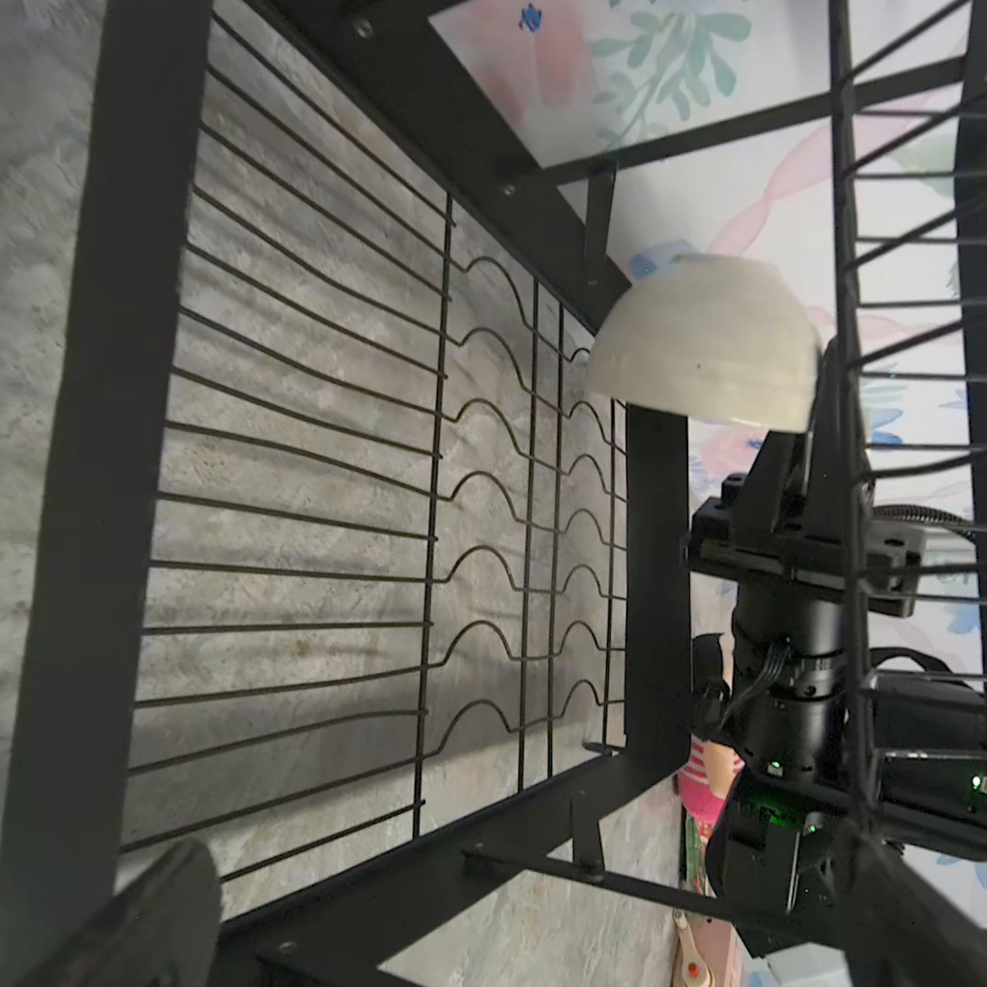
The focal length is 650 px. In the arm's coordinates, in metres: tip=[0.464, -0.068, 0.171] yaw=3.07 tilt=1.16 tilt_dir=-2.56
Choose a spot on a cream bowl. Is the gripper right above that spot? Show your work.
Cream bowl: pixel (709, 344)
Where the gripper would land: (17, 741)
Error right in the picture ≈ 0.180 m
Error up in the picture ≈ 0.130 m
Picture right, in the arm's axes = (cos(yaw), sin(yaw)) = (cos(3.07), sin(3.07)) = (-0.997, 0.072)
Picture up, in the arm's axes = (-sin(yaw), cos(yaw)) = (-0.072, -0.997)
Move = error right × picture right + error up × picture up = 0.180 × (-0.997, 0.072) + 0.130 × (-0.072, -0.997) = (-0.189, -0.117) m
Goal = tip + move = (0.464, -0.068) + (-0.189, -0.117) = (0.275, -0.185) m
Distance to move = √((-0.189)² + (-0.117)²) = 0.222 m
Lined up (within 0.02 m)? 0.222 ≥ 0.02, so no
